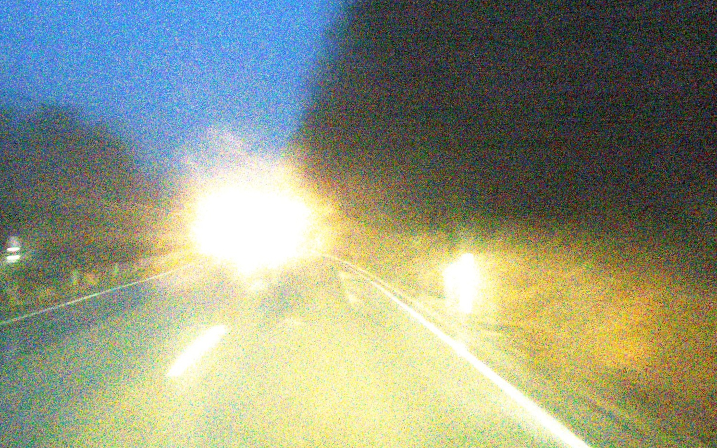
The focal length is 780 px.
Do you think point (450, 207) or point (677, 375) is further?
point (450, 207)

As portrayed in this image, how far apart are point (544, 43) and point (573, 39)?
72 cm

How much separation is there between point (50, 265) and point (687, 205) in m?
11.9

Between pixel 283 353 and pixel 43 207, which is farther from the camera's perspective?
pixel 43 207

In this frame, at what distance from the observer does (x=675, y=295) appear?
1017 centimetres

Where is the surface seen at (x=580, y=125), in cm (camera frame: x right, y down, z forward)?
(518, -220, 1824)

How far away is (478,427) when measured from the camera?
6.19m

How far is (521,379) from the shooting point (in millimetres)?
7925

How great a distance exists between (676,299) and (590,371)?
2.49m

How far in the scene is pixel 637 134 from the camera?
15.0m

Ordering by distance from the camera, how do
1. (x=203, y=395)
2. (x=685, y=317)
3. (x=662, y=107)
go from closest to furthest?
1. (x=203, y=395)
2. (x=685, y=317)
3. (x=662, y=107)

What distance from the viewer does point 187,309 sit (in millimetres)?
14310

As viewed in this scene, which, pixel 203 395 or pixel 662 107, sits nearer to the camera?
pixel 203 395

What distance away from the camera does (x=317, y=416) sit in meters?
6.51

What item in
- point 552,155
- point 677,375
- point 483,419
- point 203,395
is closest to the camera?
point 483,419

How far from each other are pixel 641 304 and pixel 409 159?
3075cm

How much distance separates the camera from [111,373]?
8.01 metres

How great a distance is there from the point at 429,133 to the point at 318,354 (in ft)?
80.7

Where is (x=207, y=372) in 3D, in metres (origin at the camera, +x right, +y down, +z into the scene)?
(-1.61, 1.51, 8.22)

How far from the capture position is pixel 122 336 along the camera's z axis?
10.8 m

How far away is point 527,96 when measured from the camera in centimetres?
2263

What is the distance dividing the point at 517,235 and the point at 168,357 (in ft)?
49.8

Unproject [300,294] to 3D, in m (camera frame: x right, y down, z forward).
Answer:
(-1.35, 1.55, 17.93)
